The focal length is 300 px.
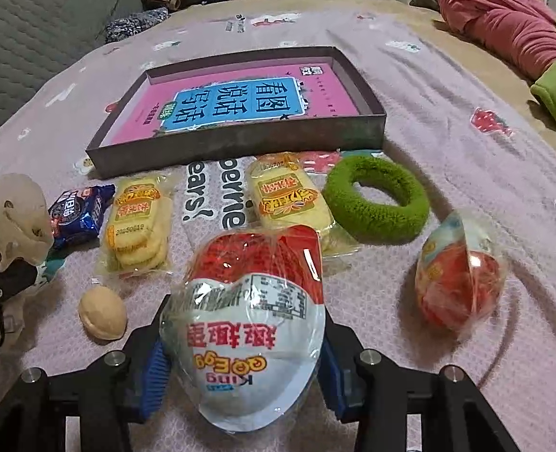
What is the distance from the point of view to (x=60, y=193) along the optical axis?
0.820 ft

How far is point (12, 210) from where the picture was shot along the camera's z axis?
12.0 cm

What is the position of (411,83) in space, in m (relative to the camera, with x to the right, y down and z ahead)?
(0.197, -0.201, 0.354)

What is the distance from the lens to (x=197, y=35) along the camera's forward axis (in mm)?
595

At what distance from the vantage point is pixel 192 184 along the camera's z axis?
0.814ft

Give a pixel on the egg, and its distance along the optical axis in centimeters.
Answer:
[247,317], 7.7 centimeters

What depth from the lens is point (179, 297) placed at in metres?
0.09

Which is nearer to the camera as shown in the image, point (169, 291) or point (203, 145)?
point (169, 291)

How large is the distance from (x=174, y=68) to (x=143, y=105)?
9.0 centimetres

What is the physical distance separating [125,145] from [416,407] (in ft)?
0.96

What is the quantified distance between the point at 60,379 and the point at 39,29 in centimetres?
110.0

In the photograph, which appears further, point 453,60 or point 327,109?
point 453,60

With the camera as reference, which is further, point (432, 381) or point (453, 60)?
point (453, 60)

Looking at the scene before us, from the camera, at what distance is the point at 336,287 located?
0.16 metres

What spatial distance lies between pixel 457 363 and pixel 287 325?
0.12 metres

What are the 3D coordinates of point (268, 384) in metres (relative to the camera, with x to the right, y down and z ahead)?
(-0.002, 0.044, 0.073)

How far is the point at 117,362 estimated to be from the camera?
69mm

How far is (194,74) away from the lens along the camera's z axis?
0.41m
